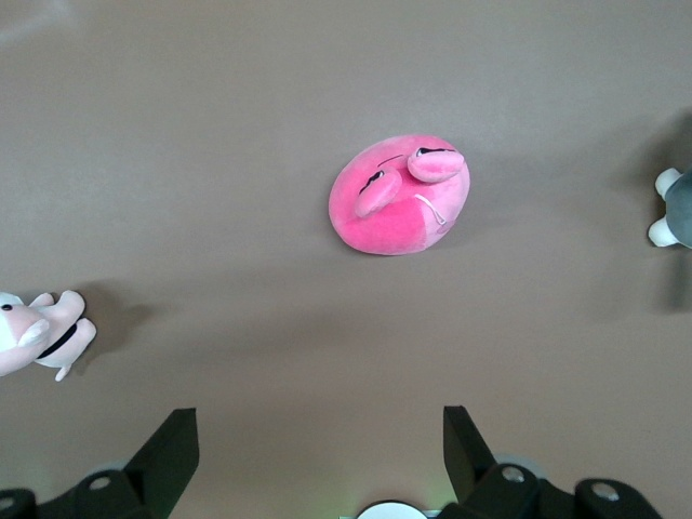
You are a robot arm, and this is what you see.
1. At what distance from the camera does the toy at 397,197 appear?
489 mm
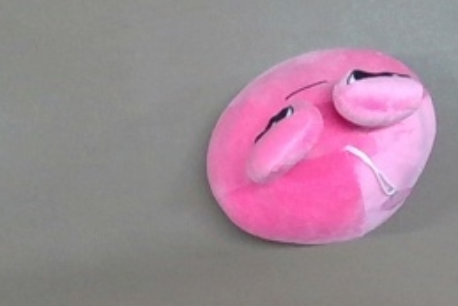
2. At what distance from the camera does the pink toy at 319,151 appear?
490 mm
